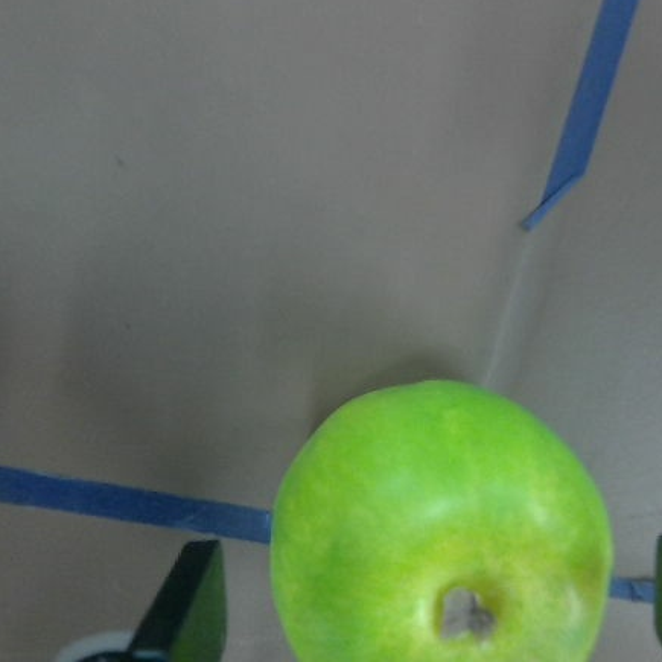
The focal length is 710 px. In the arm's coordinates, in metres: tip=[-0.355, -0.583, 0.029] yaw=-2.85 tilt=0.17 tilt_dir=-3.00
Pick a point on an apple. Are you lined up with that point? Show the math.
Apple: at (442, 525)
Where the gripper would land: (434, 552)
Error right in the picture ≈ -0.002 m
Error up in the picture ≈ 0.015 m
Picture right, in the arm's axes = (cos(yaw), sin(yaw)) = (cos(-2.85), sin(-2.85)) = (-0.958, -0.287)
Picture up, in the arm's axes = (-sin(yaw), cos(yaw)) = (0.287, -0.958)
Move = error right × picture right + error up × picture up = -0.002 × (-0.958, -0.287) + 0.015 × (0.287, -0.958) = (0.006, -0.014) m
Target = tip + move = (-0.355, -0.583) + (0.006, -0.014) = (-0.349, -0.597) m
Length of the move = √(0.006² + (-0.014)²) = 0.015 m
Lined up (within 0.02 m)? 0.015 < 0.02, so yes
